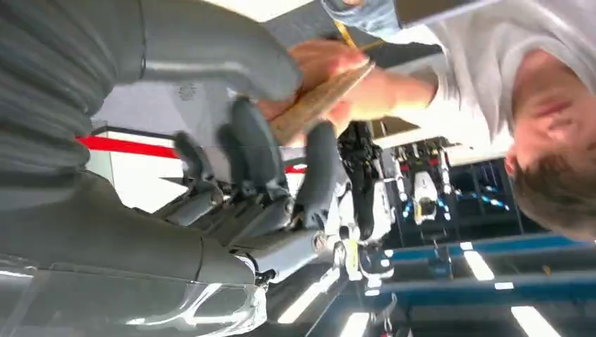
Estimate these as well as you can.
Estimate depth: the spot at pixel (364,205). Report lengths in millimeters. 1902 mm.
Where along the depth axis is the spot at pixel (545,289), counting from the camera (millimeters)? 2936 mm.
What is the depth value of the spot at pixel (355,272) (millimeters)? 2016 mm.
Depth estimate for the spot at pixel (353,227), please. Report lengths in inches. 72.9 in.
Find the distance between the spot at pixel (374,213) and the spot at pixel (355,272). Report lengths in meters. 0.438 m.
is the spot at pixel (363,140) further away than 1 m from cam Yes.
